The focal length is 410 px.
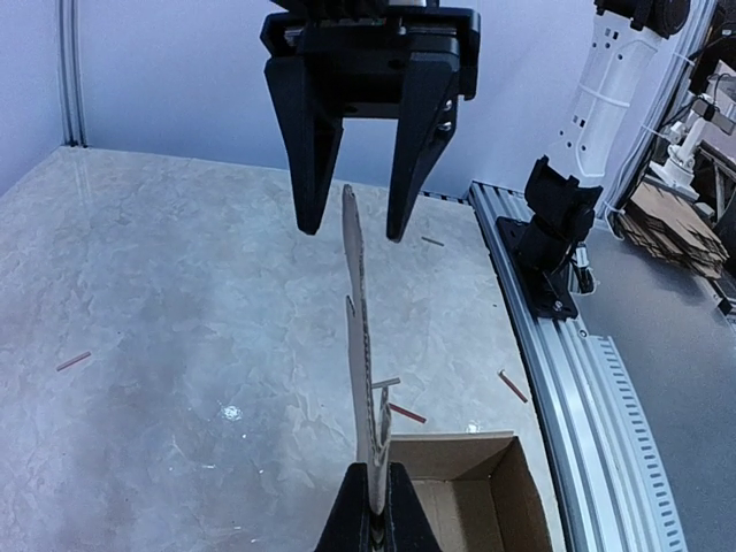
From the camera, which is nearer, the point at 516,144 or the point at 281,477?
the point at 281,477

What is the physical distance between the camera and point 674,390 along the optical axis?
0.40 metres

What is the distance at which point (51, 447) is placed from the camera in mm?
222

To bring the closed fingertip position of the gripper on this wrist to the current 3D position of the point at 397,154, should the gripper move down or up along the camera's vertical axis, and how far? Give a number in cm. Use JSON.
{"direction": "up", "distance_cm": 9.9}

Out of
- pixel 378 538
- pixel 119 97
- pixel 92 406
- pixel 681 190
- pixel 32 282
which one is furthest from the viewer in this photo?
pixel 681 190

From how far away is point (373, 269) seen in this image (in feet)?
1.50

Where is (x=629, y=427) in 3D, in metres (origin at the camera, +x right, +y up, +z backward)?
(0.275, -0.159, -0.349)

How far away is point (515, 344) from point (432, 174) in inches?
14.54

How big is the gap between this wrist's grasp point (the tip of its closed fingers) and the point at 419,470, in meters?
0.19

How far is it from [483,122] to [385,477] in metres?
0.64

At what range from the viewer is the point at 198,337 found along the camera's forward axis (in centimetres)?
33.7

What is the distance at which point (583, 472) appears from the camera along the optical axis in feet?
1.00

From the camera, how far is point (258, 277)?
1.339 feet

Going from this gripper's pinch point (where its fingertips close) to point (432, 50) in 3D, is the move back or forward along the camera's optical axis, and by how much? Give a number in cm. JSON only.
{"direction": "forward", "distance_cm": 5.2}

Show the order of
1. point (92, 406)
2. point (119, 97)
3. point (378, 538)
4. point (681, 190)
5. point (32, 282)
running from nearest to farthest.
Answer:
point (378, 538)
point (92, 406)
point (32, 282)
point (119, 97)
point (681, 190)

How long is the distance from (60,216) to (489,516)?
56.0 centimetres

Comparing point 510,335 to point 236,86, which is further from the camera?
point 236,86

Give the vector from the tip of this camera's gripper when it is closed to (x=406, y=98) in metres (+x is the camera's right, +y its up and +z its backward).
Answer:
(0.014, 0.122, -0.057)

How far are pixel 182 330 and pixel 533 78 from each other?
1.981 ft

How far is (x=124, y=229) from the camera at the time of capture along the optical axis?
416mm

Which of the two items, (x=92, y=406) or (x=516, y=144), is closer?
(x=92, y=406)

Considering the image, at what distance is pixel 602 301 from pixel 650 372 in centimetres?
12.4

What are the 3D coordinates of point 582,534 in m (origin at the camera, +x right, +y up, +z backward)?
(0.179, -0.216, -0.260)

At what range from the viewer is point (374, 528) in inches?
2.82

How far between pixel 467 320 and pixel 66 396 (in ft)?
1.29

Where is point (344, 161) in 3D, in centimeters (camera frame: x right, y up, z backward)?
(-4.0, 18.6, -63.9)

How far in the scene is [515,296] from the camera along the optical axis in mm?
475
